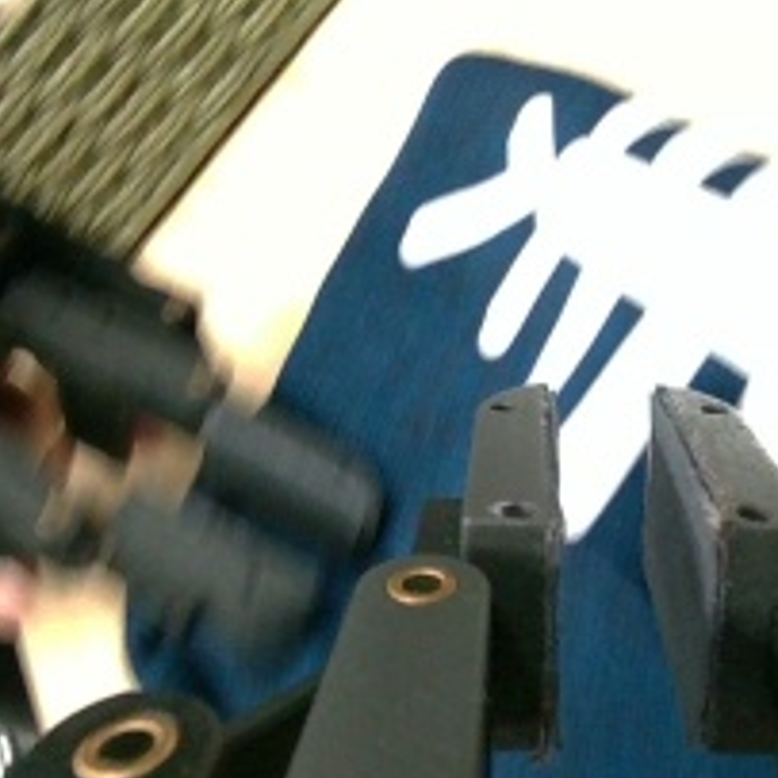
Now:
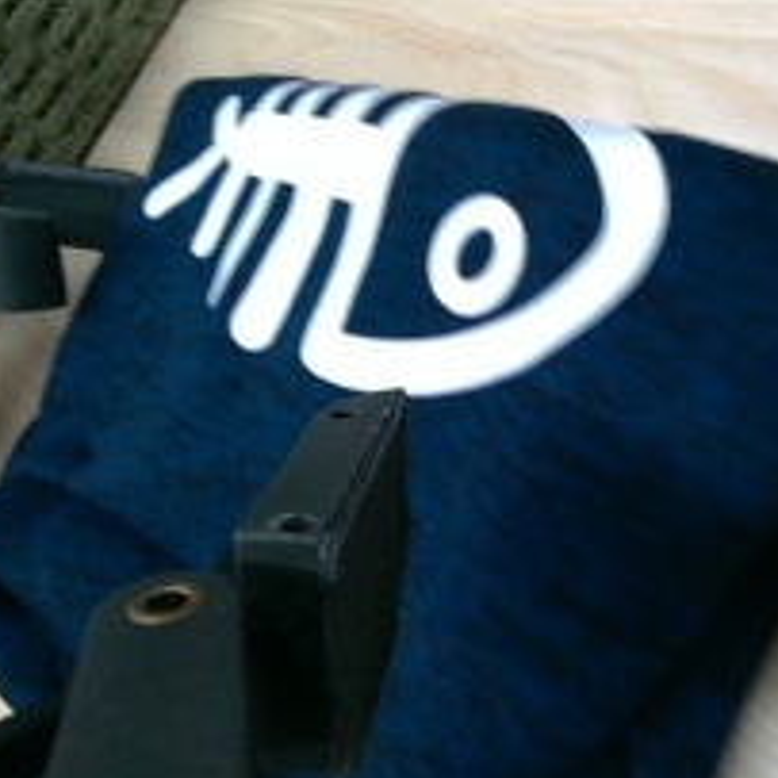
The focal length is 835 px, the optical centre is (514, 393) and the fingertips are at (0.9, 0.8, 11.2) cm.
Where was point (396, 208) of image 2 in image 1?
out of view
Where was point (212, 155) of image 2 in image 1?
[510, 194]
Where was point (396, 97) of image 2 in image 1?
out of view
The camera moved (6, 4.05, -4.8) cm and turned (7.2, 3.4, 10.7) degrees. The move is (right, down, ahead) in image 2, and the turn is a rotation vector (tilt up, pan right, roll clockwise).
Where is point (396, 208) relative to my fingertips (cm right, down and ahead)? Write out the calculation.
In image 1: out of view, so can't triangulate
Estimated depth ≈ 15.5 cm
Right of the camera = (x − centre x) × depth ÷ focal length = (396 − 514) × 15.5 ÷ 835 = -2.2 cm
Down from the camera = (y − centre y) × depth ÷ focal length = (208 − 393) × 15.5 ÷ 835 = -3.4 cm
From the fingertips = (right, down, depth) − fingertips = (-2.2, -3.4, 15.5) − (0.9, 0.8, 11.2) = (-3.1, -4.2, 4.3) cm
Between the fingers? no
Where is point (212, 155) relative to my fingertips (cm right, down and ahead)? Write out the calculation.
In image 1: (510, 194)
Lens distortion: small
With the camera's turn undone = (510, 194) rotated by (-7.2, -3.4, -10.7) degrees = (435, 310)
Parallax in x = 435 − 212 = 223 px
Pixels from centre = 435 − 514 = -79 px
Depth = (focal length × move right − pixels from centre × move ahead) ÷ parallax = (835 × 6 − (-79) × (-4.8)) ÷ 223 = (5010 − 379.2) ÷ 223 = 4630.8 ÷ 223 = 20.8 cm
Right of the camera = (x − centre x) × depth ÷ focal length = (212 − 514) × 20.8 ÷ 835 = -7.5 cm
Down from the camera = (y − centre y) × depth ÷ focal length = (155 − 393) × 20.8 ÷ 835 = -5.9 cm
From the fingertips = (right, down, depth) − fingertips = (-7.5, -5.9, 20.8) − (0.9, 0.8, 11.2) = (-8.4, -6.7, 9.6) cm
Between the fingers? no
